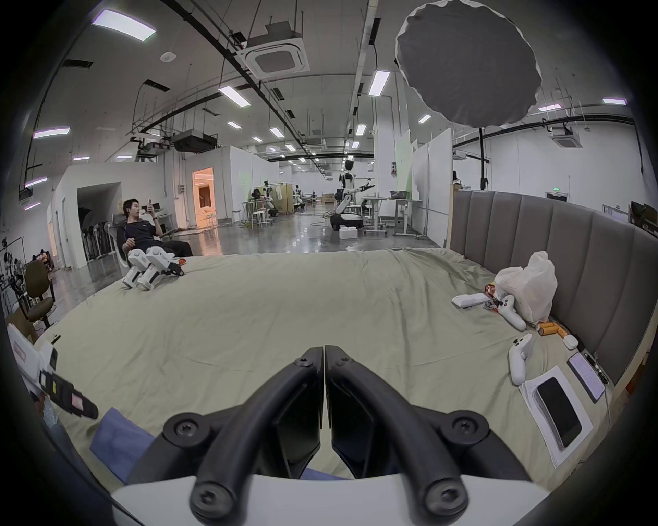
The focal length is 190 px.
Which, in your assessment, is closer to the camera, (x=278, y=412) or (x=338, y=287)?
(x=278, y=412)

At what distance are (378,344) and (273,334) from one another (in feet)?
0.771

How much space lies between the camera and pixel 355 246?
10.171ft

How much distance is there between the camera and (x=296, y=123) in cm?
633.1

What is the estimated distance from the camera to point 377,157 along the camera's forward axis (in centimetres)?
508.6

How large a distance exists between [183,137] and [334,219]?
5.633 m

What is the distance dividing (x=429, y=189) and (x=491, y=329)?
3.196 meters

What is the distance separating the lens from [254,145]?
6.350 metres

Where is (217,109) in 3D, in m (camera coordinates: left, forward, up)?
(3.782, 4.475, 5.226)

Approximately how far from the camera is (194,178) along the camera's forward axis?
564.7 cm

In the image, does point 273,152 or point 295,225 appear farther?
point 273,152

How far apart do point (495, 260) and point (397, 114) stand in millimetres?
6187

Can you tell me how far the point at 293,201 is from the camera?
21.956 feet

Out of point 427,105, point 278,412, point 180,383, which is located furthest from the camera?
point 427,105

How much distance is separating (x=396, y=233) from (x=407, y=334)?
3.667 meters

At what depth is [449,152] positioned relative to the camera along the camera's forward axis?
6.483ft

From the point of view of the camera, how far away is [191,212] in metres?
5.913

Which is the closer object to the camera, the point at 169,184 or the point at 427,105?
the point at 427,105

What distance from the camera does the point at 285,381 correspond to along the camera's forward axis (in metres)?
0.067

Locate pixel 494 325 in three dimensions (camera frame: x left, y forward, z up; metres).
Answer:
(-0.437, 0.378, -0.163)

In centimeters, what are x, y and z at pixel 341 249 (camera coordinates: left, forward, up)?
(-18.9, 294.0, 20.9)

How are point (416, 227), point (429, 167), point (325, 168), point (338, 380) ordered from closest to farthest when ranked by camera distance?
point (338, 380) < point (429, 167) < point (416, 227) < point (325, 168)

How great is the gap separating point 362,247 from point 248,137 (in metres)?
6.655
